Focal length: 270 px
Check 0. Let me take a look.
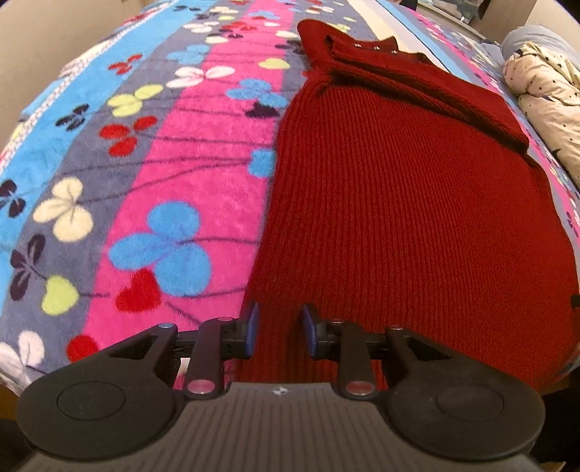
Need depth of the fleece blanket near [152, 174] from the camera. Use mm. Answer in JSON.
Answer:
{"estimate_mm": 203}
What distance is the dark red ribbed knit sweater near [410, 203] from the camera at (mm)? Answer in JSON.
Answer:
{"estimate_mm": 223}
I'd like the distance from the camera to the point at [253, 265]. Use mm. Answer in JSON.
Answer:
{"estimate_mm": 181}
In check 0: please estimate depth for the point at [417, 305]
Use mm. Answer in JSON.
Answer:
{"estimate_mm": 181}
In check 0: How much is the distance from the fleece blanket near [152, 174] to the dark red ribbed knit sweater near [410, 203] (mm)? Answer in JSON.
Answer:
{"estimate_mm": 226}
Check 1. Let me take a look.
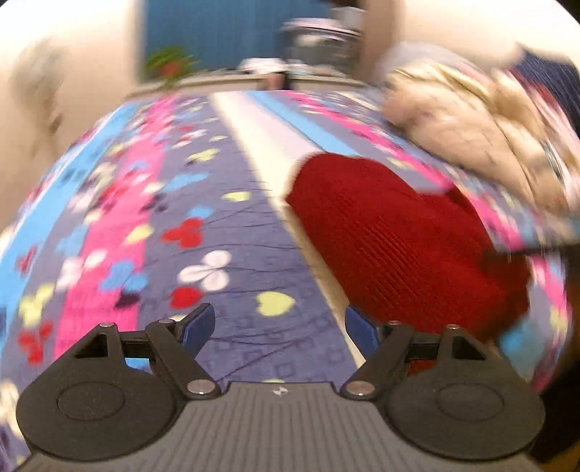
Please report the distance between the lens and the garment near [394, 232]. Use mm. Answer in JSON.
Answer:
{"estimate_mm": 254}
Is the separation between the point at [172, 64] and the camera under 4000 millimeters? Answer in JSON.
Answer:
{"estimate": true}
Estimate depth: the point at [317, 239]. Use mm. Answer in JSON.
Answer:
{"estimate_mm": 321}
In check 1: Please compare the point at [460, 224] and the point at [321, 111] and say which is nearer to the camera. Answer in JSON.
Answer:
{"estimate": "point at [460, 224]"}
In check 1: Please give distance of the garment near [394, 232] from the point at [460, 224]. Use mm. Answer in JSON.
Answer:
{"estimate_mm": 132}
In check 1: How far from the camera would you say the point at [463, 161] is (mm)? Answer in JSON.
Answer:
{"estimate_mm": 700}
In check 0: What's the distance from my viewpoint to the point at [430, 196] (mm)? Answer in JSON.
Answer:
{"estimate_mm": 232}
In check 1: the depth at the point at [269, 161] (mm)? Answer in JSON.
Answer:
{"estimate_mm": 588}
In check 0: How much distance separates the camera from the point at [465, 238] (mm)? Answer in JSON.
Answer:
{"estimate_mm": 218}
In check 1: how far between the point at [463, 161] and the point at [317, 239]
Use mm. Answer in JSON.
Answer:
{"estimate_mm": 713}
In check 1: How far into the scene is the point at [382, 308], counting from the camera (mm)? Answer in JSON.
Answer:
{"estimate_mm": 231}
